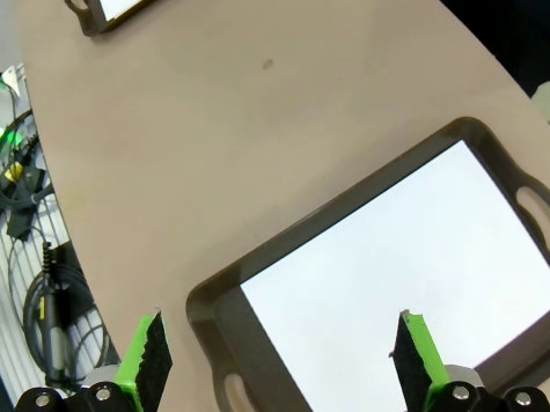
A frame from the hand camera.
Q: Need depth of the surface at x=457, y=173 from the camera. Round it. Write numbers in words.
A: forty-two centimetres
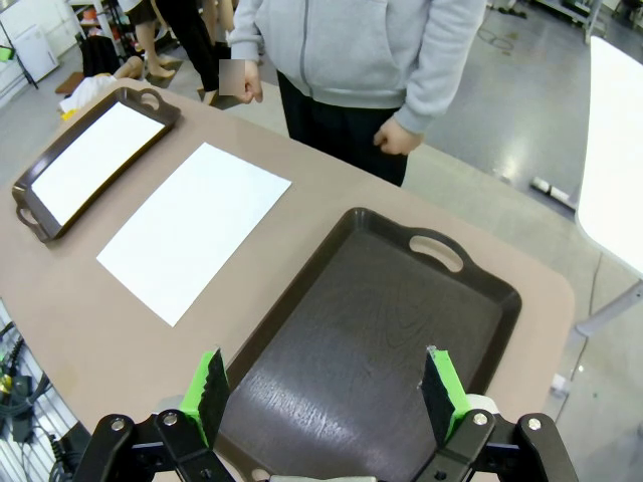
Q: Need depth of the surface at x=124, y=280 from the camera. Round it. Write numbers in words.
A: fifty-two centimetres
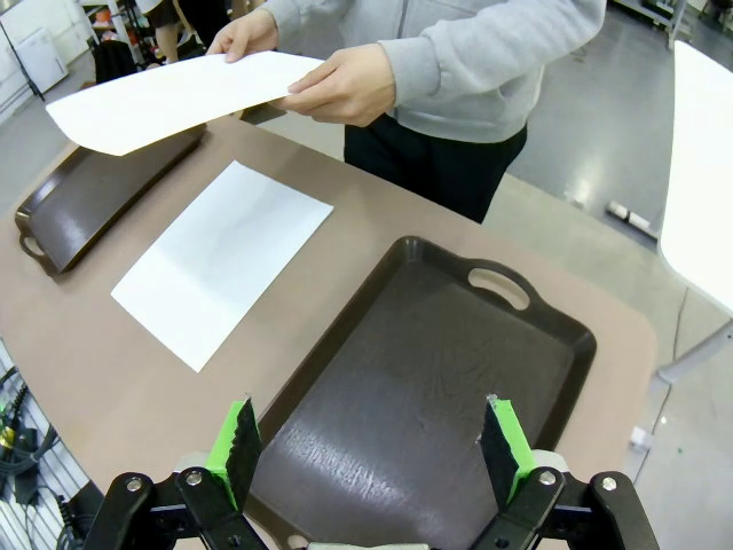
Q: Need depth of the surface at x=457, y=61 from the camera. Round it. Write numbers in words.
A: forty centimetres
